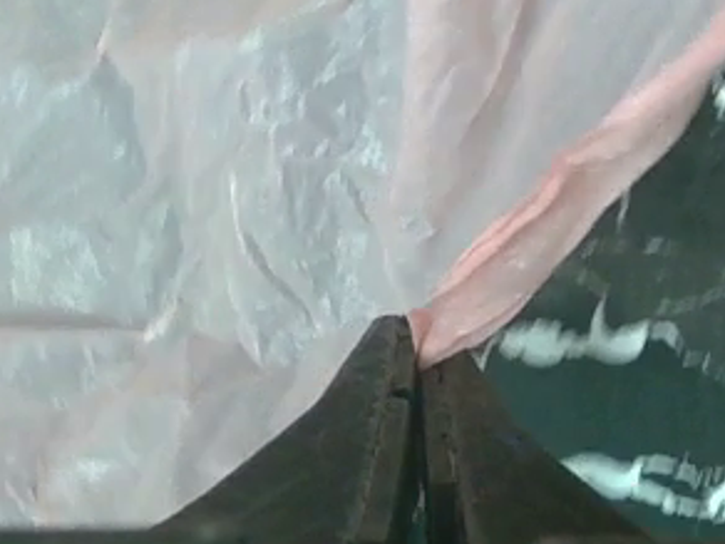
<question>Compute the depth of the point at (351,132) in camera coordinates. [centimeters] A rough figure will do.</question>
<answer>20 centimeters</answer>
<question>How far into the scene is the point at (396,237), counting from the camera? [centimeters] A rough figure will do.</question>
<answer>21 centimeters</answer>
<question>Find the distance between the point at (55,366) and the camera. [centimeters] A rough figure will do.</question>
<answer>24 centimeters</answer>
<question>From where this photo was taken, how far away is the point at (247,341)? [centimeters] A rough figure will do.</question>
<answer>23 centimeters</answer>
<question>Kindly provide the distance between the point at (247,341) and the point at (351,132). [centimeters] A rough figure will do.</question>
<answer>5 centimeters</answer>
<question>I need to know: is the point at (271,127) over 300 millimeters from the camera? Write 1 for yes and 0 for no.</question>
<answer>0</answer>
